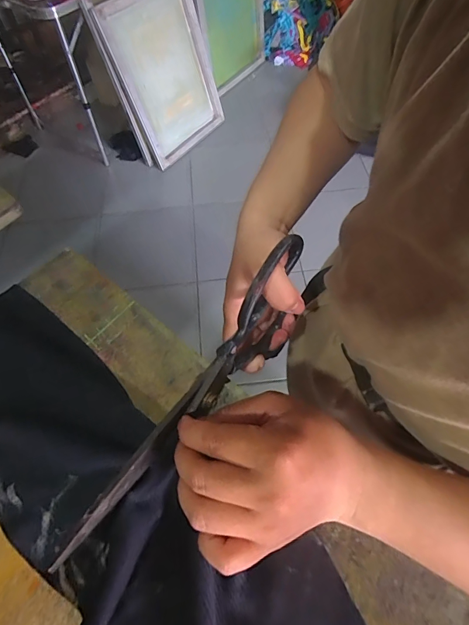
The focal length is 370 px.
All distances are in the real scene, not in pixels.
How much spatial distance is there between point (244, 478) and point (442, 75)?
0.220 meters

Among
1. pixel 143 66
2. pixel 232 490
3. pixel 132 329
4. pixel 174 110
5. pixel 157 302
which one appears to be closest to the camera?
pixel 232 490

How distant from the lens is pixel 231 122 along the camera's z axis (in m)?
1.882

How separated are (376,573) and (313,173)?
0.931 ft

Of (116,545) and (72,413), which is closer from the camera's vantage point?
(116,545)

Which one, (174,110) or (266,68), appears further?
(266,68)

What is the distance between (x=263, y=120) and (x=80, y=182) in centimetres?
102.8

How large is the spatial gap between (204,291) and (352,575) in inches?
44.66

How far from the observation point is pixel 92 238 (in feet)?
4.915

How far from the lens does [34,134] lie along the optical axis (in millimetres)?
1724

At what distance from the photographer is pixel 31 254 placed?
1395mm

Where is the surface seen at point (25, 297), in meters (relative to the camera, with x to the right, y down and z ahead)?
(-0.185, -0.017, 0.325)

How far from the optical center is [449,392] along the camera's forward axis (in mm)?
206

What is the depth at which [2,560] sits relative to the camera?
9.75 inches

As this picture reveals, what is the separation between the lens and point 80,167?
1637 millimetres

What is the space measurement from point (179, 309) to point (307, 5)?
2.182m

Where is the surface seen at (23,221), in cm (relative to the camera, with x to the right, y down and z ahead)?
(-83.2, -36.9, 140.6)

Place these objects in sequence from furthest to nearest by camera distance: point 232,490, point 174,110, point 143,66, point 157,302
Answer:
point 174,110 → point 143,66 → point 157,302 → point 232,490

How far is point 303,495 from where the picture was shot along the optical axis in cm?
20.2

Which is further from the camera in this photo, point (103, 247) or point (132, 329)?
point (103, 247)

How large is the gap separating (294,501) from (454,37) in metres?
0.238

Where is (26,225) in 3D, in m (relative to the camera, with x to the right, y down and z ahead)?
(-0.816, -0.354, 1.402)

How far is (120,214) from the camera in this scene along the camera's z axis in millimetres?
1558
